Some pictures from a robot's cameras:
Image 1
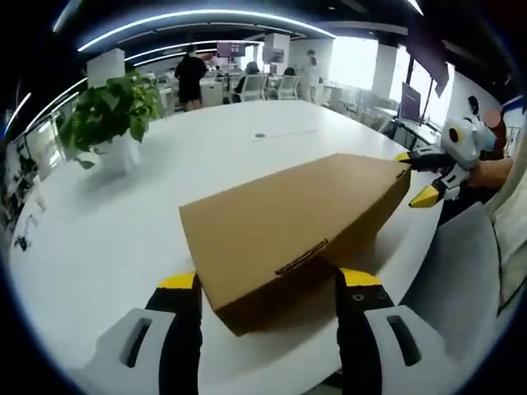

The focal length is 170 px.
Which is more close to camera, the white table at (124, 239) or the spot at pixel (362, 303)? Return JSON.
{"result": "spot at pixel (362, 303)"}
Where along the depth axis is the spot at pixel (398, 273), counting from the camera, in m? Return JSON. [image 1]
{"result_m": 0.219}
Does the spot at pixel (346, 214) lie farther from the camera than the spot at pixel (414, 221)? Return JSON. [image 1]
{"result": false}
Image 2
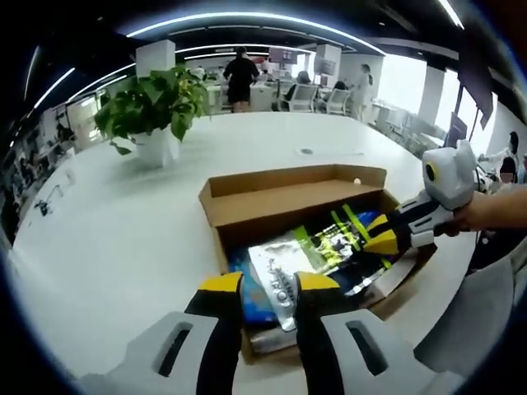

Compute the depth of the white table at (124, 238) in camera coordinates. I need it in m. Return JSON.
{"result_m": 0.252}
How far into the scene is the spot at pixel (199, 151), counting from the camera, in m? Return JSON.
{"result_m": 0.538}
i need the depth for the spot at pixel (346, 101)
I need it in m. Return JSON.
{"result_m": 3.050}
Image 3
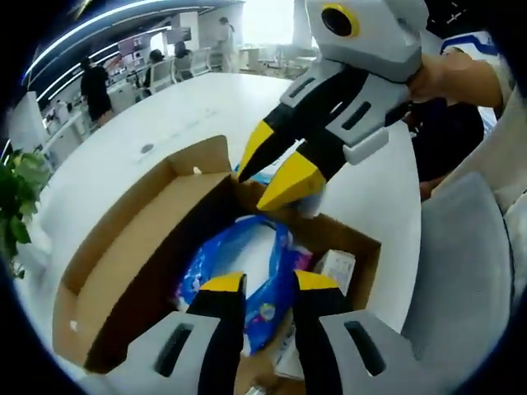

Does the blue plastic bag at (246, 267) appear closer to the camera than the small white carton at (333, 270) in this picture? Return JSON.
{"result": false}
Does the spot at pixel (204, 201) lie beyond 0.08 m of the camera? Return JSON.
{"result": true}
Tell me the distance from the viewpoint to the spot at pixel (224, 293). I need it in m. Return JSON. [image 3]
{"result_m": 0.077}
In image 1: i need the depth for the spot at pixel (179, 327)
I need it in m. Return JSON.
{"result_m": 0.052}
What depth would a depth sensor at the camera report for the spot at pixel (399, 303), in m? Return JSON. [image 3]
{"result_m": 0.149}
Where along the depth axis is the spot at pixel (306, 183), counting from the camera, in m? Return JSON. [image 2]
{"result_m": 0.382}
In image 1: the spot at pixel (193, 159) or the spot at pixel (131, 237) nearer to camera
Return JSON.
{"result": "spot at pixel (131, 237)"}
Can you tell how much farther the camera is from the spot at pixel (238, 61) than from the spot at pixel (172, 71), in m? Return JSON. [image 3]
{"result_m": 1.447}
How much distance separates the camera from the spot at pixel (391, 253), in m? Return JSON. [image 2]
{"result_m": 0.172}
